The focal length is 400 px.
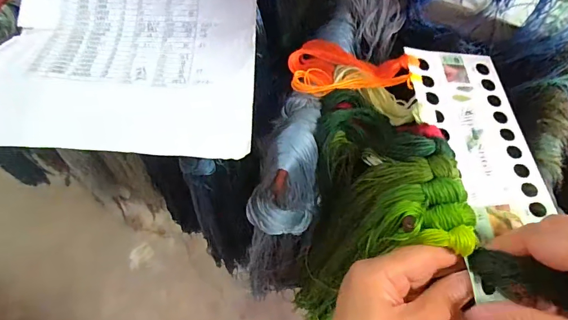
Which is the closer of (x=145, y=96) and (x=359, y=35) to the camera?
(x=145, y=96)

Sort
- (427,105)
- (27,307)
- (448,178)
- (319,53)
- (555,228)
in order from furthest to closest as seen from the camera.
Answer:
1. (27,307)
2. (319,53)
3. (427,105)
4. (448,178)
5. (555,228)

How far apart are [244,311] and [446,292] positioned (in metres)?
1.051

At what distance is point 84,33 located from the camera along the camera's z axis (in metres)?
0.349

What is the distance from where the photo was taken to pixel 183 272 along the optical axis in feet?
4.331

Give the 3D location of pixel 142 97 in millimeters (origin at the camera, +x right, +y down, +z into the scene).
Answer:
(-108, -48, 308)

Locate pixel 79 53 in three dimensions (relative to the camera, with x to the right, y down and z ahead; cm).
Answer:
(-16.9, -8.7, 33.4)

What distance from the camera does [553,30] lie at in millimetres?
353

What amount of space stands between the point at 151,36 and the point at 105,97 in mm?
79

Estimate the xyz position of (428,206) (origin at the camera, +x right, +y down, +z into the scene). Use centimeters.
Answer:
(10.0, 3.2, 27.1)

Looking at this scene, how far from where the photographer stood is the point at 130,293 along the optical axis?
126.2 cm

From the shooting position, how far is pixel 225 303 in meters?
1.203

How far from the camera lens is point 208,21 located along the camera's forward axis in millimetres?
359

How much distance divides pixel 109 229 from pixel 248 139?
1.157 metres

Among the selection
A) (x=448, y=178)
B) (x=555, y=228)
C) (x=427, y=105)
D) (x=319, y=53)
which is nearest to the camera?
(x=555, y=228)

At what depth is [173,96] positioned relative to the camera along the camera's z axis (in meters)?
0.313

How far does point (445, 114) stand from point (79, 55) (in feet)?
0.988

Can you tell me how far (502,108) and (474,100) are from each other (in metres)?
0.027

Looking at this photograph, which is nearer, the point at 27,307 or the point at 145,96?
the point at 145,96

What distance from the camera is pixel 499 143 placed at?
309mm

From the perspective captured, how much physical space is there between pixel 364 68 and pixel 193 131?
0.155m

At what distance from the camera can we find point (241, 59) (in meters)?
0.339

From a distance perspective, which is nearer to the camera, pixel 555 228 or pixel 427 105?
pixel 555 228
